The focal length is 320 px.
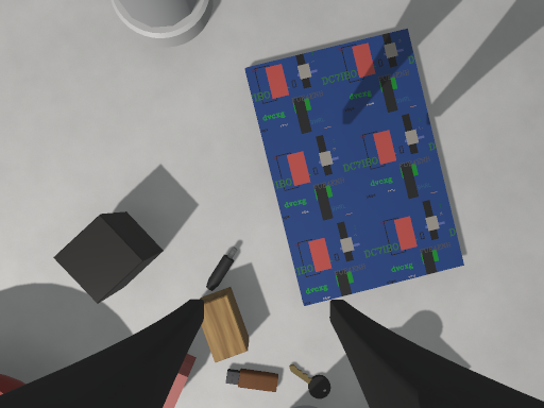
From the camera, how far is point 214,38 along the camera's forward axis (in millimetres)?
307

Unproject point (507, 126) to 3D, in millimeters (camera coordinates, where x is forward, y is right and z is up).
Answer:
(314, 229, 75)

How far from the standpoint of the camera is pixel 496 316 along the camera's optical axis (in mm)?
316

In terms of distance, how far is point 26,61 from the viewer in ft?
0.99

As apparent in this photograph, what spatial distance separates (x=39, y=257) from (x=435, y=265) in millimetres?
374

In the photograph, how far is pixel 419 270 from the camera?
0.995 ft

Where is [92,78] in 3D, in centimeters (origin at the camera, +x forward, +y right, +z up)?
(30.5, -16.9, 11.9)

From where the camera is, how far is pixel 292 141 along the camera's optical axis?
11.77 inches

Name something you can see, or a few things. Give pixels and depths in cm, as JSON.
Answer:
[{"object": "block", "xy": [224, 325], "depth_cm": 28.2}, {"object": "plug", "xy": [221, 270], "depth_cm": 29.8}, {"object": "book", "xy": [355, 166], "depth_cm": 30.1}, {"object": "key", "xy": [313, 383], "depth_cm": 31.0}]

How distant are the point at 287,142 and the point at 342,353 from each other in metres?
0.21

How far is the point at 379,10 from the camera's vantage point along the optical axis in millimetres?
310

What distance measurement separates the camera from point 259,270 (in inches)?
12.24

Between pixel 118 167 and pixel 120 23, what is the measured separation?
13.5cm

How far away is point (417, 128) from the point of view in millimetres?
301

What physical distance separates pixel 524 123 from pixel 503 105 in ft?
0.09
